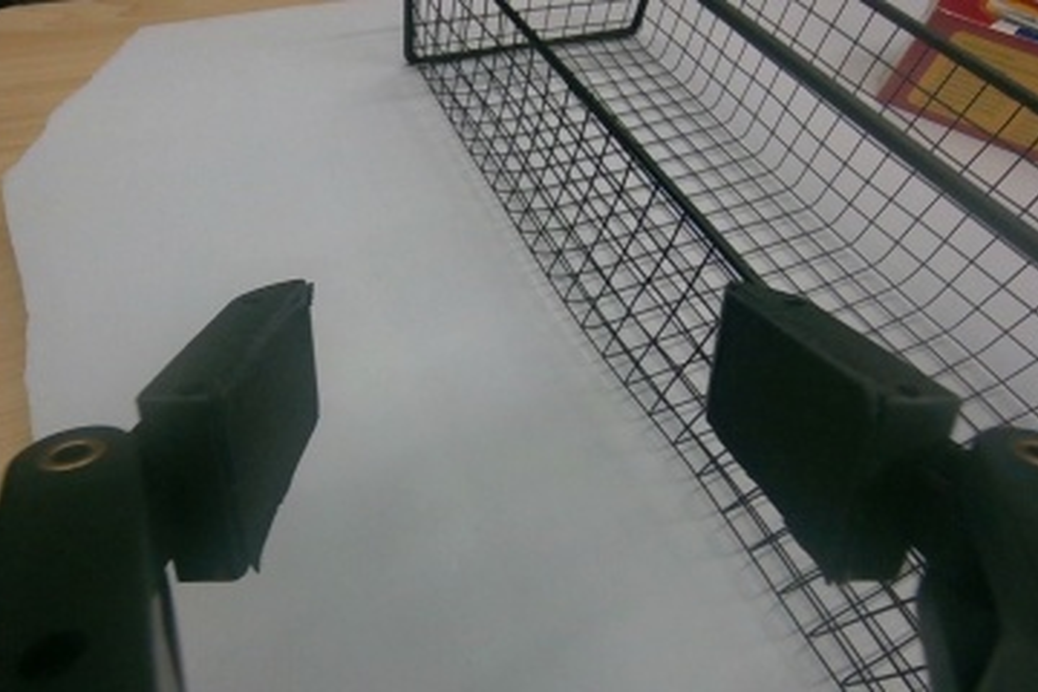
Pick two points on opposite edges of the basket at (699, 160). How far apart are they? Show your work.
Physical size: about 16.6 cm
Opposite edges: (620, 378), (1022, 88)
Apparent size = sqrt((1022 - 620)^2 + (378 - 88)^2) = 496 px
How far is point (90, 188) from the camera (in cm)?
25.4
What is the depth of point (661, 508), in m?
0.196
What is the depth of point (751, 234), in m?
0.275
